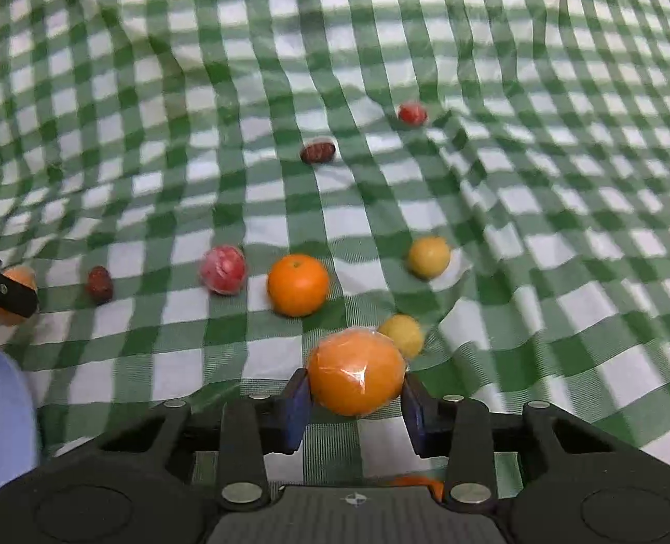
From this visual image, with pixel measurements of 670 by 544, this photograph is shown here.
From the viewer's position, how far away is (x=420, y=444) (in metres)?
0.092

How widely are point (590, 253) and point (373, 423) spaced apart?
210 millimetres

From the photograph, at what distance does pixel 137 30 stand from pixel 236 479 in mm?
492

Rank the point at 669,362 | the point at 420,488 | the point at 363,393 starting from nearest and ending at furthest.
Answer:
the point at 420,488 < the point at 363,393 < the point at 669,362

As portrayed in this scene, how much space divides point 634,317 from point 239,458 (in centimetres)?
25.5

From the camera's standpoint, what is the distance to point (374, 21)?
1.323 ft

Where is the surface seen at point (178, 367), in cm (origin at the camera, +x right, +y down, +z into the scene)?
(-9.3, 5.5, 21.2)

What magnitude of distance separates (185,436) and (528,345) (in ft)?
0.590

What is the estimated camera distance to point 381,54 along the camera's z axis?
16.34 inches

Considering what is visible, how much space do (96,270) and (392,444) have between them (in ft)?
0.815

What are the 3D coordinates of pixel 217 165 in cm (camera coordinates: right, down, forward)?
(-11.6, -10.5, 36.1)

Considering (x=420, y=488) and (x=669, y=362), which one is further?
(x=669, y=362)

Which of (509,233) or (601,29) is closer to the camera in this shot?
(509,233)

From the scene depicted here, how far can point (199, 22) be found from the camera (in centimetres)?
37.3

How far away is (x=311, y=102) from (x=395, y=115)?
0.309 ft

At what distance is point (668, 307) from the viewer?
210mm

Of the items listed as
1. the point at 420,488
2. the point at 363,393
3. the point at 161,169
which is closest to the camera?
the point at 420,488

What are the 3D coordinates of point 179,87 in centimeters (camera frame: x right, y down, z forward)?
(-18.2, -21.4, 39.0)

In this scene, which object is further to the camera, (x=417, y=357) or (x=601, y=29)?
(x=601, y=29)

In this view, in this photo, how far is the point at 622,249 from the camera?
25.3cm

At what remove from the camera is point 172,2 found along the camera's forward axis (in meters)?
0.357

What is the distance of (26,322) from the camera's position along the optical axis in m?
0.245

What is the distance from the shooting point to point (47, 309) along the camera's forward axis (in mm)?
253
